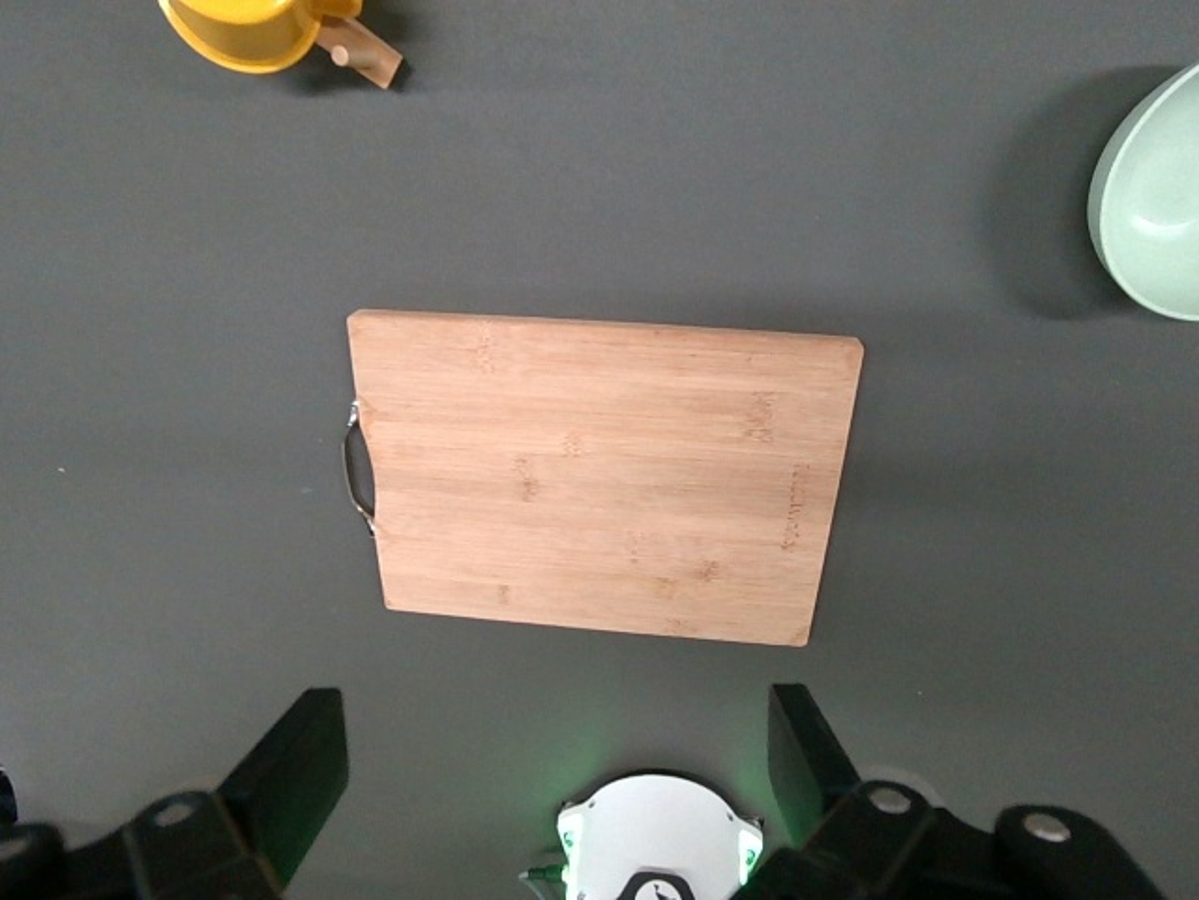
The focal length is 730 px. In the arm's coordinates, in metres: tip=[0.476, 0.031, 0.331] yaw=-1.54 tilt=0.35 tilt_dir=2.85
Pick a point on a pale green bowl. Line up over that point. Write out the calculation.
Pale green bowl: at (1143, 207)
Where the gripper would land: (646, 345)
Offset right in the image ≈ 0.274 m
Offset up in the image ≈ 0.081 m
Image right, in the arm's axes = (cos(yaw), sin(yaw)) = (cos(-1.54), sin(-1.54)) = (0.031, -1.000)
Image up, in the arm's axes = (-sin(yaw), cos(yaw)) = (1.000, 0.031)
Move = offset right × image right + offset up × image up = 0.274 × (0.031, -1.000) + 0.081 × (1.000, 0.031) = (0.089, -0.271) m
Target = tip + move = (0.476, 0.031) + (0.089, -0.271) = (0.565, -0.240) m
Distance to move = √(0.089² + (-0.271)²) = 0.285 m
Lined up to begin with (within 0.02 m)? 0.285 ≥ 0.02, so no
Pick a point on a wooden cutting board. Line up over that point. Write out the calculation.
Wooden cutting board: at (606, 477)
Where the gripper would land: (646, 345)
Offset right in the image ≈ -0.028 m
Offset up in the image ≈ -0.094 m
Image right, in the arm's axes = (cos(yaw), sin(yaw)) = (cos(-1.54), sin(-1.54)) = (0.031, -1.000)
Image up, in the arm's axes = (-sin(yaw), cos(yaw)) = (1.000, 0.031)
Move = offset right × image right + offset up × image up = -0.028 × (0.031, -1.000) + (-0.094) × (1.000, 0.031) = (-0.095, 0.025) m
Target = tip + move = (0.476, 0.031) + (-0.095, 0.025) = (0.381, 0.056) m
Distance to move = √((-0.095)² + 0.025²) = 0.098 m
Lined up to begin with (within 0.02 m)? 0.098 ≥ 0.02, so no
